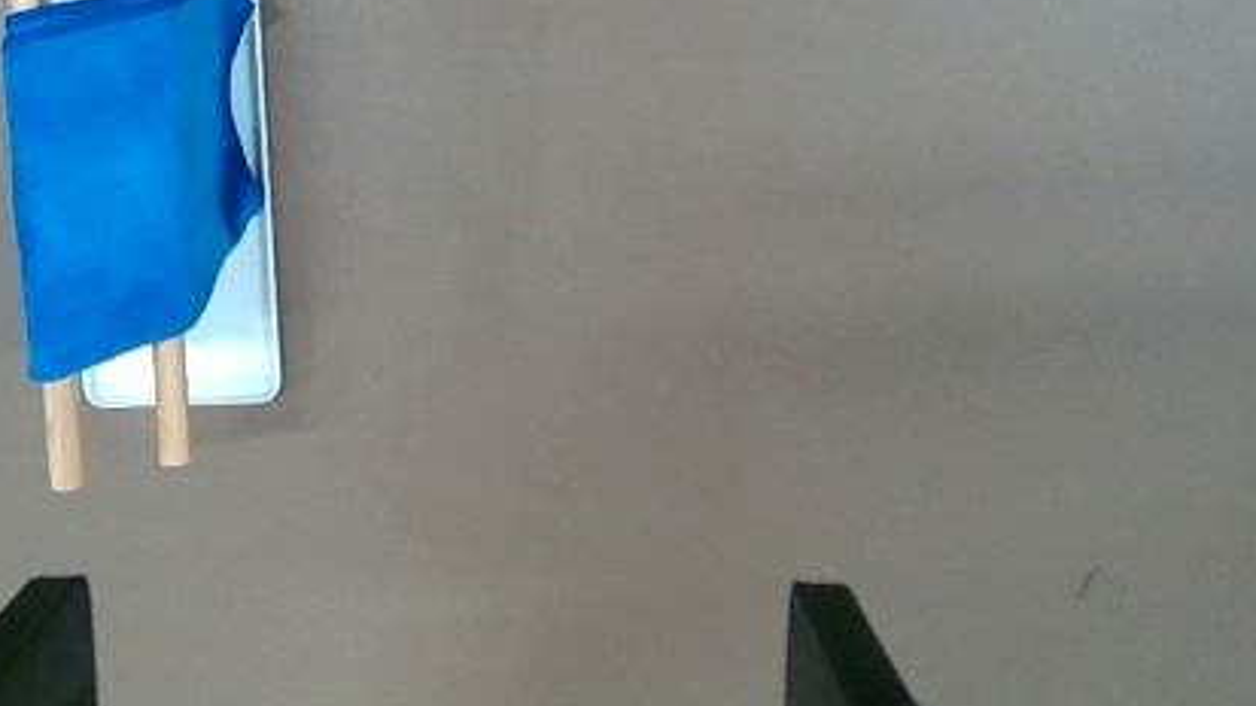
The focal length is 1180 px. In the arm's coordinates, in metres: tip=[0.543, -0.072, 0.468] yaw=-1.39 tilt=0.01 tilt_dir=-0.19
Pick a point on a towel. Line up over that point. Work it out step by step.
Towel: at (135, 193)
Where the gripper would land: (493, 255)
Error right in the picture ~ -0.155 m
Error up in the picture ~ 0.045 m
Picture right, in the arm's axes = (cos(yaw), sin(yaw)) = (cos(-1.39), sin(-1.39)) = (0.180, -0.984)
Picture up, in the arm's axes = (-sin(yaw), cos(yaw)) = (0.984, 0.180)
Move = error right * picture right + error up * picture up = -0.155 * (0.180, -0.984) + 0.045 * (0.984, 0.180) = (0.016, 0.161) m
New position = tip + move = (0.543, -0.072) + (0.016, 0.161) = (0.559, 0.089) m
Length of the move = sqrt(0.016**2 + 0.161**2) = 0.162 m
Lined up already (within 0.02 m)? 0.162 >= 0.02, so no
